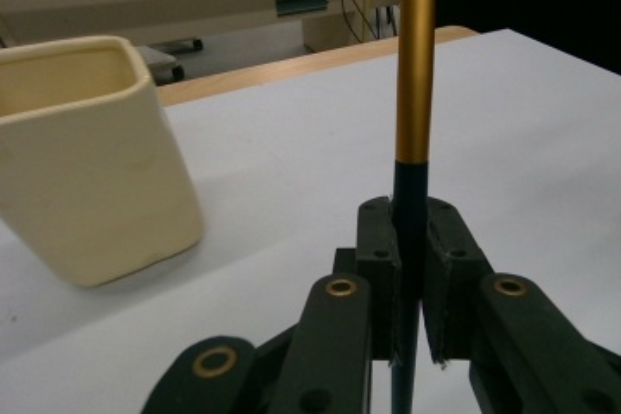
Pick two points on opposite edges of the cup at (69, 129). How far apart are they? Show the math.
True span ≈ 12.9 cm
Edges: (38, 45), (124, 274)
Apparent span = √((124 − 38)² + (274 − 45)²) = 245 px
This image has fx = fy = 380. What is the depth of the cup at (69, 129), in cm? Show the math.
Distance from the camera = focal length × true span / apparent span = 380 × 12.9 / 245 = 20.0 cm
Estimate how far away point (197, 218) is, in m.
0.229
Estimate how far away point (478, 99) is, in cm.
40.2
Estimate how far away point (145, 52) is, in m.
1.590
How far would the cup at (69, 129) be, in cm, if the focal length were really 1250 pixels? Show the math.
Distance from the camera = focal length × true span / apparent span = 1250 × 12.9 / 245 = 65.8 cm
